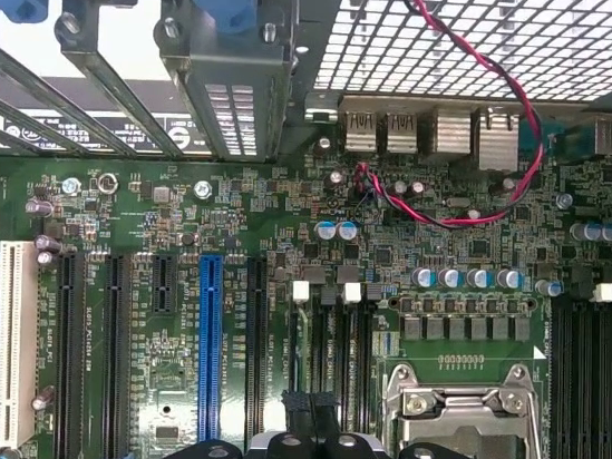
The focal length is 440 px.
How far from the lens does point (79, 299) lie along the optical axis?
18.8cm

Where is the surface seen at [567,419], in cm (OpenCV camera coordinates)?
(12.4, 9.0, 20.8)

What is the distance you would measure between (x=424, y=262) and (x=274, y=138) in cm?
9.4

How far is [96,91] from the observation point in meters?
0.116

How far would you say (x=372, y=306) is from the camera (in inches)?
7.48

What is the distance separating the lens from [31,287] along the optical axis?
18.4cm

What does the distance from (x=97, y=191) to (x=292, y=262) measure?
0.094 metres

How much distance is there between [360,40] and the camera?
127 millimetres

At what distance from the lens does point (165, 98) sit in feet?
0.400

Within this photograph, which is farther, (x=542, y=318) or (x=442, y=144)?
(x=542, y=318)

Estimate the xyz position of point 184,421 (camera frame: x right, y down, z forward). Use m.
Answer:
(-0.055, 0.087, 0.192)

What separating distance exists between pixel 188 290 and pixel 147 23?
127 millimetres

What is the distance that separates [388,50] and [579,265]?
151 mm

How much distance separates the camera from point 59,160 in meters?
0.193

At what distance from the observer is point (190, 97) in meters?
0.116

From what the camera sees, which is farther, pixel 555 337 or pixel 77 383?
pixel 555 337

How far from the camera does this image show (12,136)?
0.160 metres

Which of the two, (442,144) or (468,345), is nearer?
(442,144)

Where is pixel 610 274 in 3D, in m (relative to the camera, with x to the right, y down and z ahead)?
(0.145, 0.022, 0.213)

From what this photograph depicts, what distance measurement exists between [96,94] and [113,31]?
0.101 feet

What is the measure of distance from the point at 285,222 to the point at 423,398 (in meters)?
0.102
